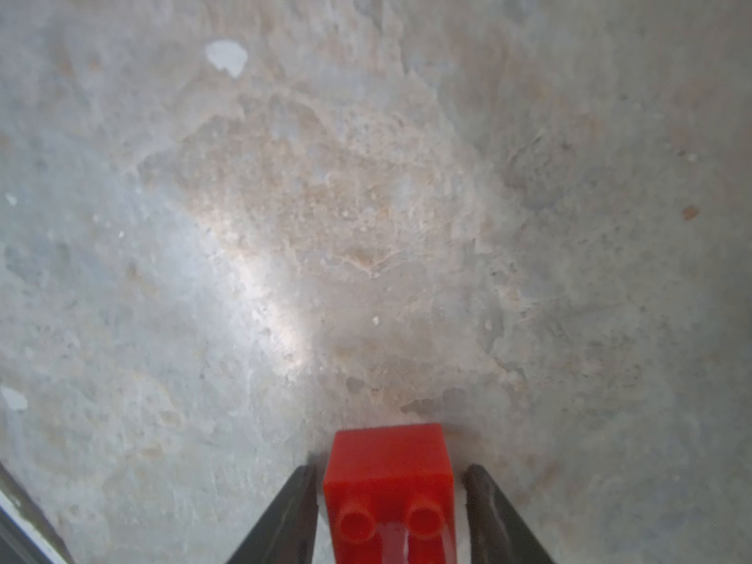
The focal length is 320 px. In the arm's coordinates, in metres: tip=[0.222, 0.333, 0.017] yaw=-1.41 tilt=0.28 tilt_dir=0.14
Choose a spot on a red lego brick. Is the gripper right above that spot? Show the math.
Red lego brick: at (390, 469)
Going straight down, the gripper lands at: (389, 479)
Gap right in the image ~ -0.001 m
Gap up in the image ~ 0.015 m
Image right, in the arm's axes = (cos(yaw), sin(yaw)) = (cos(-1.41), sin(-1.41)) = (0.160, -0.987)
Image up, in the arm's axes = (-sin(yaw), cos(yaw)) = (0.987, 0.160)
Move = gap right * image right + gap up * image up = -0.001 * (0.160, -0.987) + 0.015 * (0.987, 0.160) = (0.015, 0.003) m
Target = tip + move = (0.222, 0.333) + (0.015, 0.003) = (0.237, 0.336) m
Distance to move = sqrt(0.015**2 + 0.003**2) = 0.015 m
Lined up (within 0.02 m)? 0.015 < 0.02, so yes
